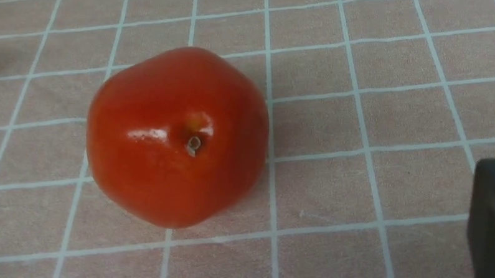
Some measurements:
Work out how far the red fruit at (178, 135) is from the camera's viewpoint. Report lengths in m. It's roughly 0.216 meters from the lens.
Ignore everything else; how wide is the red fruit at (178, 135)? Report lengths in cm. It measures about 7.7 centimeters.
